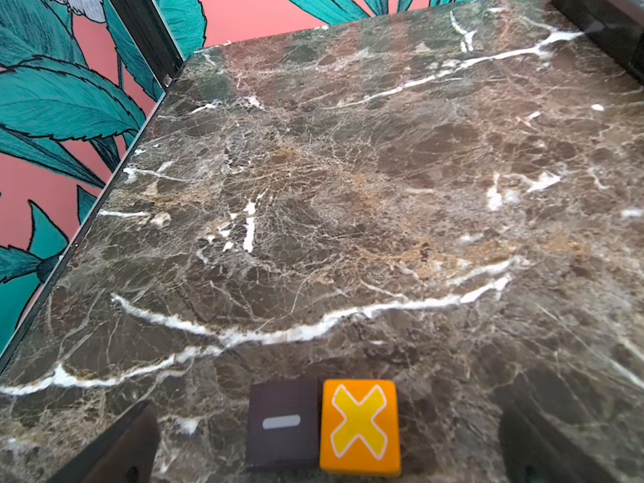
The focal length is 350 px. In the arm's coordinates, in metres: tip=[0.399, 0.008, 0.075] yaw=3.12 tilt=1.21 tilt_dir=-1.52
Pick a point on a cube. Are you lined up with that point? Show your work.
Cube: at (358, 448)
Where the gripper would land if lowered straight down: (349, 450)
Gap right in the image ≈ 0.004 m
Gap up in the image ≈ 0.000 m
Image right, in the arm's axes = (cos(yaw), sin(yaw)) = (cos(3.12), sin(3.12)) = (-1.000, 0.022)
Image up, in the arm's axes = (-sin(yaw), cos(yaw)) = (-0.022, -1.000)
Move = gap right × image right + gap up × image up = 0.004 × (-1.000, 0.022) + 0.000 × (-0.022, -1.000) = (-0.004, 0.000) m
New position = tip + move = (0.399, 0.008) + (-0.004, 0.000) = (0.395, 0.008) m
Length of the move = √((-0.004)² + 0.000²) = 0.004 m
Lined up (within 0.02 m)? 0.004 < 0.02, so yes
